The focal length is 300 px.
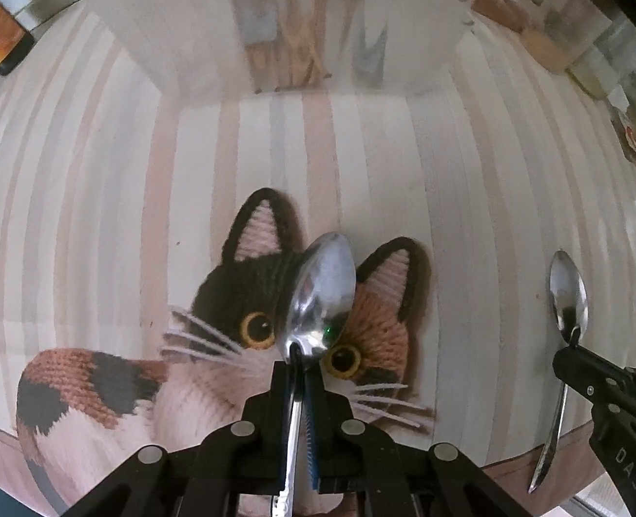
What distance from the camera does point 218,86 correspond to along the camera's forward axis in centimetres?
12.5

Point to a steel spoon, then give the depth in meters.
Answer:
(320, 296), 0.106 meters

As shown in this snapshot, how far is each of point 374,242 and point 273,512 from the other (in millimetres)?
130

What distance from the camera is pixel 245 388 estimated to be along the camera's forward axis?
11.3 centimetres

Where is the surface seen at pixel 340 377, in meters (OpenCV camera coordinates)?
(0.010, 0.047, 0.113)

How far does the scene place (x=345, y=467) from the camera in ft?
0.199

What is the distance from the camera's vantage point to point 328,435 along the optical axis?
0.069 meters

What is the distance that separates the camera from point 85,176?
4.51 inches

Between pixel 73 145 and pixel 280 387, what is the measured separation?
0.167 metres

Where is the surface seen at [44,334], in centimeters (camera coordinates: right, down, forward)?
(-14.3, 3.6, 10.3)

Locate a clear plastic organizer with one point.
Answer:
(291, 33)

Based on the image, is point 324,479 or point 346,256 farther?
point 346,256

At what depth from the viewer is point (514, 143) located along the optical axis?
0.438 ft

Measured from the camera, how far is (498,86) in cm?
14.0

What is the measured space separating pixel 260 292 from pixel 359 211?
0.052m

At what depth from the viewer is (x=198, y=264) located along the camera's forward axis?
114 mm

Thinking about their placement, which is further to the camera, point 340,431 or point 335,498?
point 335,498

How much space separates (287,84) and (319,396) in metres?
0.136

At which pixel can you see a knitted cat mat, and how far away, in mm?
(213, 359), 114 mm
